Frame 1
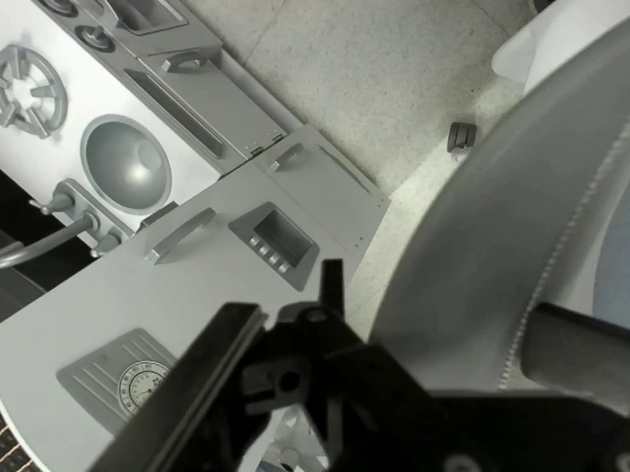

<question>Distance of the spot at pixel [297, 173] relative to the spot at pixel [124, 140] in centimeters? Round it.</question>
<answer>29 cm.</answer>
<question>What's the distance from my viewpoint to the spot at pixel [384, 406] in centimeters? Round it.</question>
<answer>8 cm.</answer>
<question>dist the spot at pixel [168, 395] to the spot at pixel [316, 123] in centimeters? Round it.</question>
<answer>106 cm.</answer>
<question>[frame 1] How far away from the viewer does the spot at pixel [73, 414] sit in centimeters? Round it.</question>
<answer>40 cm.</answer>
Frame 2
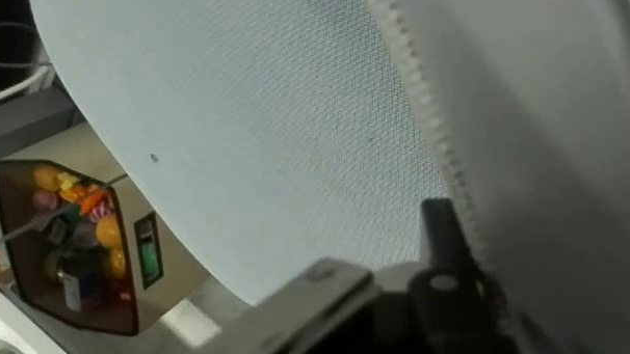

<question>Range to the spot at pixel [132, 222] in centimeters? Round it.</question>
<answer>121 cm.</answer>
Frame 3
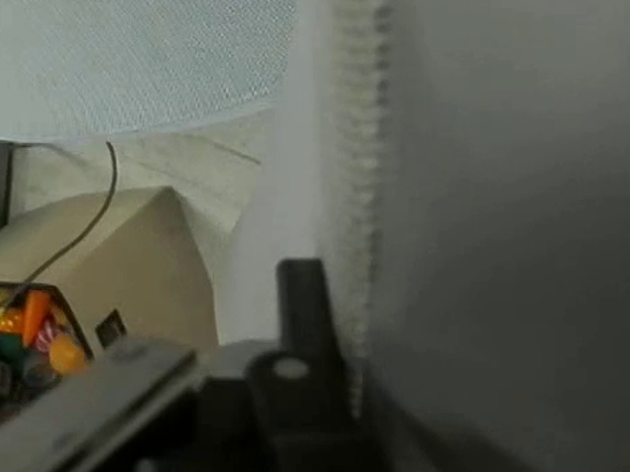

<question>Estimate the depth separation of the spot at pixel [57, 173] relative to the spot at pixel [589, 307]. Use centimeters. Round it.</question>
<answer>126 cm.</answer>
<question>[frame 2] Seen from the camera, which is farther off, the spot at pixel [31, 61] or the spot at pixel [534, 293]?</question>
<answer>The spot at pixel [31, 61].</answer>
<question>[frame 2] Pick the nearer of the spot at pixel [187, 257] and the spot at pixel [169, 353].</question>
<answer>The spot at pixel [169, 353].</answer>
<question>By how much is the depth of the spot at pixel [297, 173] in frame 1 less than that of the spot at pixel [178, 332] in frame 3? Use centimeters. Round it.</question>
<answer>35 cm.</answer>
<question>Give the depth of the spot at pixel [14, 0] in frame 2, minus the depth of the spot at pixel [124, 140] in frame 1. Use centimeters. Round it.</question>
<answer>60 cm.</answer>
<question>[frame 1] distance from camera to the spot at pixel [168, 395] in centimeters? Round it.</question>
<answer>10 cm.</answer>
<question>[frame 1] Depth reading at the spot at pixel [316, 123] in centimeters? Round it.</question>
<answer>111 cm.</answer>
